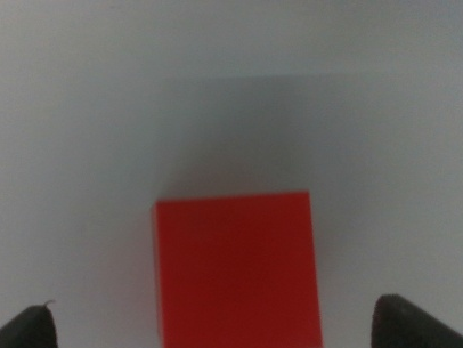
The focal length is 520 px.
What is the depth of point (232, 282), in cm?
16.5
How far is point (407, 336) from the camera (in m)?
0.100
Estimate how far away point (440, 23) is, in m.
0.237
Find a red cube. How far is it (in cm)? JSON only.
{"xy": [235, 280], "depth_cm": 16.5}
